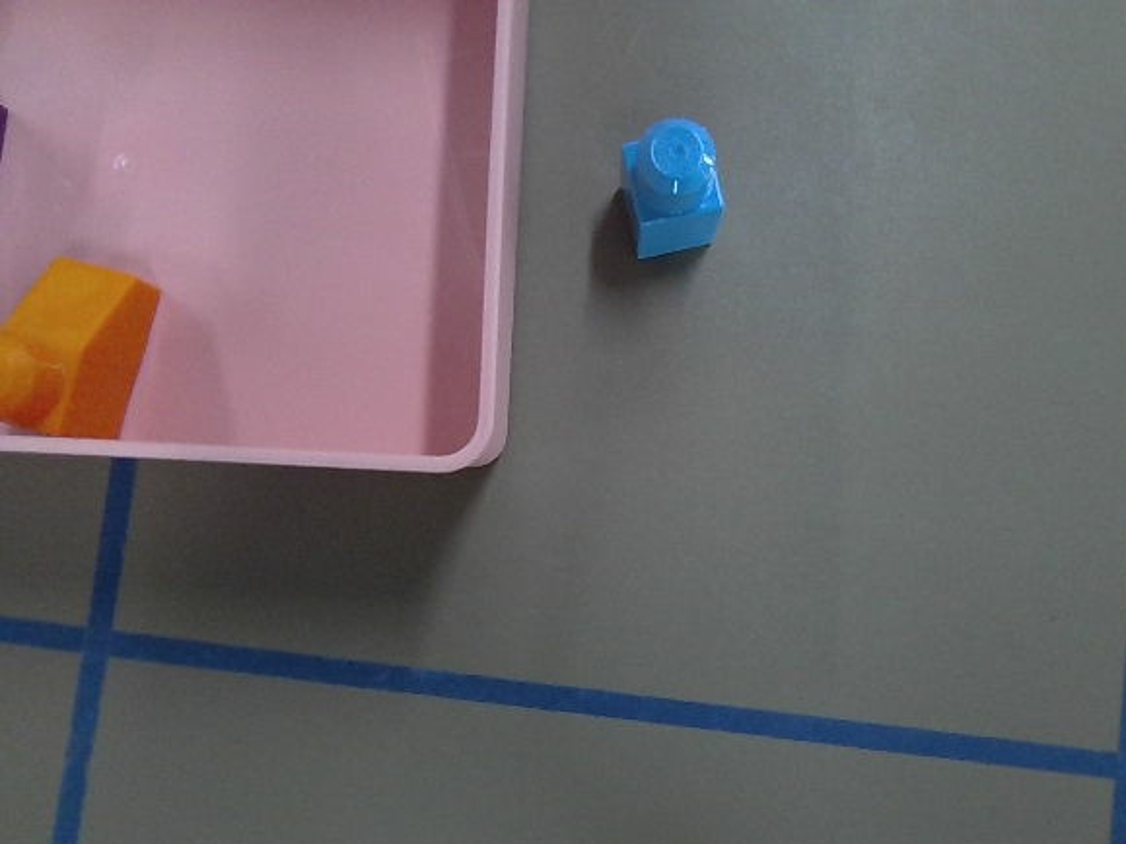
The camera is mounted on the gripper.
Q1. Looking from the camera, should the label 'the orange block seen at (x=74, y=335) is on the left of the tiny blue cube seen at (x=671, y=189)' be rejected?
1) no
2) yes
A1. 1

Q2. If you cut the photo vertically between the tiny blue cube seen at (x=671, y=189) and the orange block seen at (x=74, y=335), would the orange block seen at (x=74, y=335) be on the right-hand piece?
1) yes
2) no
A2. 2

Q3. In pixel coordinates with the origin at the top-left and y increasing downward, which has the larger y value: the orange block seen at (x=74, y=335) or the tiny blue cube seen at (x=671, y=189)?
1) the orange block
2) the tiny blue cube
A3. 1

